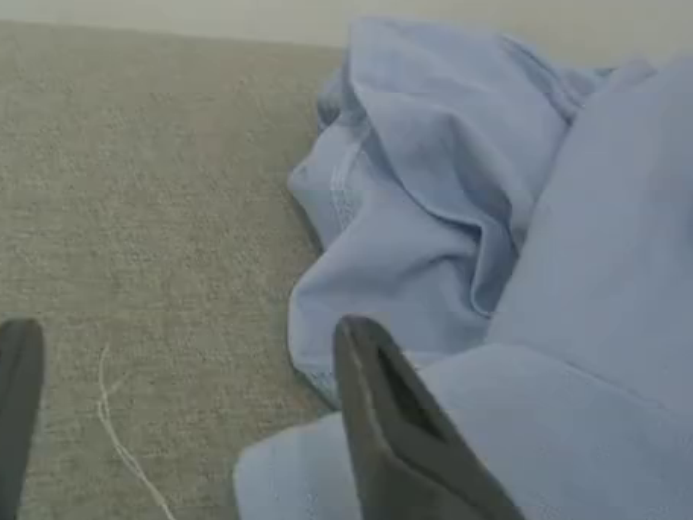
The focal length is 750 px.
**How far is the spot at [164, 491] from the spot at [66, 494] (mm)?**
23mm

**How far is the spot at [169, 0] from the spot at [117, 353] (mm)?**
432mm

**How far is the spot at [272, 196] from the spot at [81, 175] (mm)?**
70mm

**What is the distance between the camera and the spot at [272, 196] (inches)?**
10.9in

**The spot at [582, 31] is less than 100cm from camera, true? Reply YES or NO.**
YES

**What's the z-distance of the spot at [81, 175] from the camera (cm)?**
24.9cm

